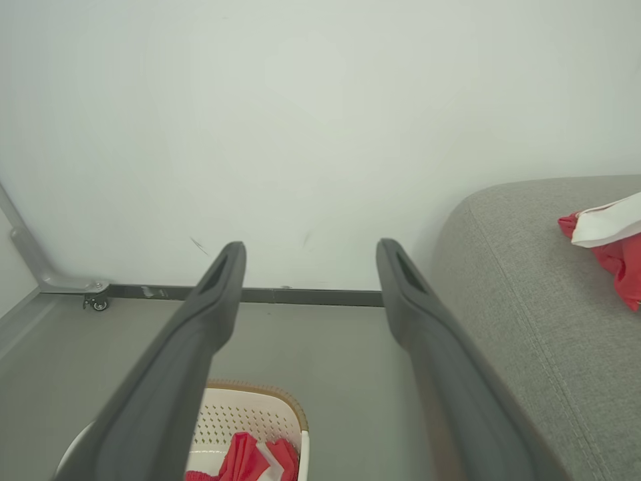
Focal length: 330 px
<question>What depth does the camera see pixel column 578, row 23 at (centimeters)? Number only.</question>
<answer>42.9</answer>
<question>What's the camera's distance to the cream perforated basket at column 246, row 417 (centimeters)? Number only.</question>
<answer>48.8</answer>
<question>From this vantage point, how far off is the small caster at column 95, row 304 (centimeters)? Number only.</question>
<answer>83.0</answer>
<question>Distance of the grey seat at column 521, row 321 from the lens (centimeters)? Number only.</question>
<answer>30.7</answer>
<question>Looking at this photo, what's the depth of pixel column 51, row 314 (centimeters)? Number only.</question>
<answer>84.4</answer>
